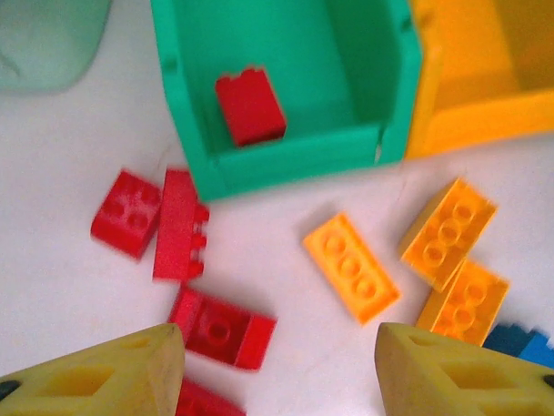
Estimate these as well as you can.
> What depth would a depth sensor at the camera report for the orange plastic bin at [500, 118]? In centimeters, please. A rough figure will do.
About 21 centimeters.
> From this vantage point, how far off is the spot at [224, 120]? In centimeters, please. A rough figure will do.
About 23 centimeters.
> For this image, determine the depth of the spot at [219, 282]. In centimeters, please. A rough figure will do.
About 22 centimeters.
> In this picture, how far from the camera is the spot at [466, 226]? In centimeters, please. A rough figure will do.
About 22 centimeters.
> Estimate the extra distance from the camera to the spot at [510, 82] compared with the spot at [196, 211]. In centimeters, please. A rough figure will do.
About 5 centimeters.
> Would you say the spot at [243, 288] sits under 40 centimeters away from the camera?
Yes.
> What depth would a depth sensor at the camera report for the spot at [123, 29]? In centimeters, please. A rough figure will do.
About 24 centimeters.
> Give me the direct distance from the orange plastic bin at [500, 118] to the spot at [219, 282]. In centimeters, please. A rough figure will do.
About 19 centimeters.
